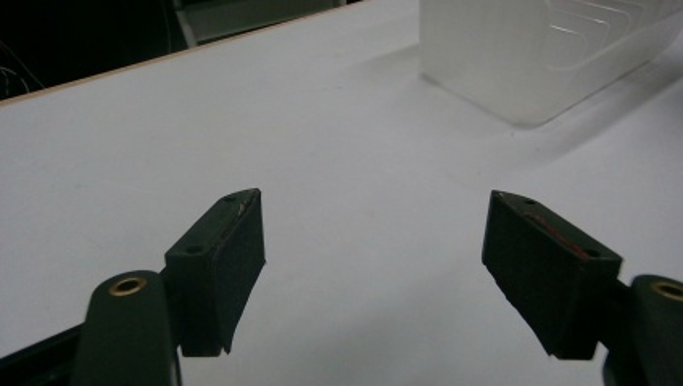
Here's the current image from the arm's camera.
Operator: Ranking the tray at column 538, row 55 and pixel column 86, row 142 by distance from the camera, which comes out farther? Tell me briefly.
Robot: I think pixel column 86, row 142.
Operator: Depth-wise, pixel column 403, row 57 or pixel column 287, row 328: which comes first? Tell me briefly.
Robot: Looks like pixel column 287, row 328.
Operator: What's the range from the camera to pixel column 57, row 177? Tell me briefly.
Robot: Pixel column 57, row 177 sits about 10.0 inches away.
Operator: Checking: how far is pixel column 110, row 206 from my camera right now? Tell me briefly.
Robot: Around 9.0 inches.
